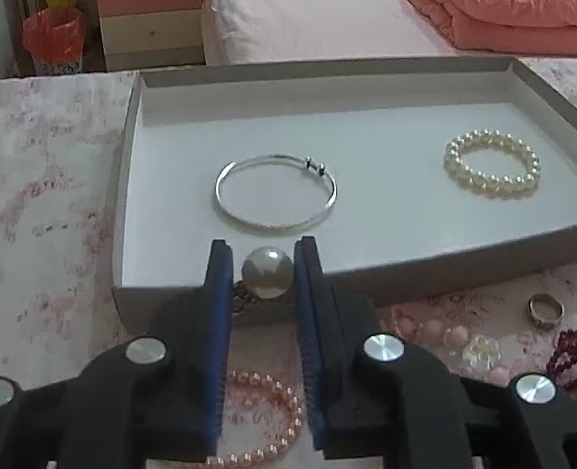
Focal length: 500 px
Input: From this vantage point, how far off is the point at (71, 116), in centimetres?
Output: 35.9
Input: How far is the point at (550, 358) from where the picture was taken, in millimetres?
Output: 213
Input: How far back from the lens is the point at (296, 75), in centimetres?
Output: 36.8
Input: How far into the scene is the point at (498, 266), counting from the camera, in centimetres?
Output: 24.2
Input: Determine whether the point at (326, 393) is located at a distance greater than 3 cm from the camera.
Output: Yes
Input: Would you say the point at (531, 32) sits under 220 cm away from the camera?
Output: Yes
